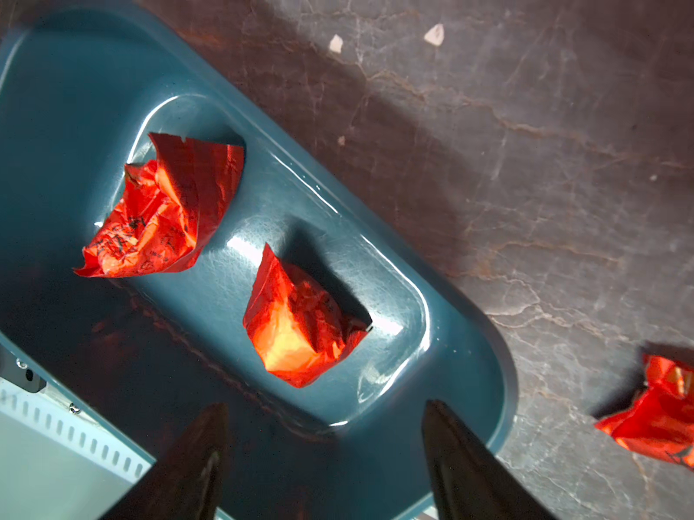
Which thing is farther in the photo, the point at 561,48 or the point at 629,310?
the point at 629,310

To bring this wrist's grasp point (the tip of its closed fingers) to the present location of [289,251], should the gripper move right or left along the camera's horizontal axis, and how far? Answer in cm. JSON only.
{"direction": "left", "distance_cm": 2.9}

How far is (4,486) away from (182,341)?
0.886ft

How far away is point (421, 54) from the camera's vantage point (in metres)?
0.150

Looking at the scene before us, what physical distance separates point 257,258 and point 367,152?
9.0 cm

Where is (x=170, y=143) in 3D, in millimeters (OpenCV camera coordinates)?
(-88, -54, 137)

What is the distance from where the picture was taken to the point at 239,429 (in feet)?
0.622

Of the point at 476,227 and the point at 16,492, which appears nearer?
the point at 476,227

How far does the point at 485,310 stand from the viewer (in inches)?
7.26

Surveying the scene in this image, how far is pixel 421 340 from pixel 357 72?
0.493ft

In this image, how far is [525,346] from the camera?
189 mm

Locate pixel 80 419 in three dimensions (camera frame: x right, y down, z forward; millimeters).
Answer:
(-228, 127, 230)

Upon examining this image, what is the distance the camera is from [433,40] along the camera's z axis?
5.83 inches

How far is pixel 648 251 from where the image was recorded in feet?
0.558

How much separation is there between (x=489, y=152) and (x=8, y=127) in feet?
0.764

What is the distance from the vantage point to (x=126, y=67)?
13.9 centimetres

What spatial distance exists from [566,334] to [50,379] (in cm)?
28.9

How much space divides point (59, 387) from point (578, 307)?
28.9 cm

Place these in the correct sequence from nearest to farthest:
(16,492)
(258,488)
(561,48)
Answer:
(561,48) → (258,488) → (16,492)

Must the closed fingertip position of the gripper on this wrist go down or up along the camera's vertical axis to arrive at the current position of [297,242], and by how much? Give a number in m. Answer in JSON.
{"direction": "up", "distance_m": 0.059}

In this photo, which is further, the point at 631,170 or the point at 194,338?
the point at 194,338

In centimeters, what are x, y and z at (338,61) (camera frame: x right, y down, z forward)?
(-0.5, -9.7, 15.2)

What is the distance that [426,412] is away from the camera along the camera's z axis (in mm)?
110

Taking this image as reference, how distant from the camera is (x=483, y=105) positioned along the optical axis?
0.508ft

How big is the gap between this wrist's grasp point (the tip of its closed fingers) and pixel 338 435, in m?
0.134

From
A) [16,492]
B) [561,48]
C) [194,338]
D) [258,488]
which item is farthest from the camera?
[16,492]

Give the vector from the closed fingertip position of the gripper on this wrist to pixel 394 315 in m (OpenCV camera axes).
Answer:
(0.037, -0.017, 0.092)
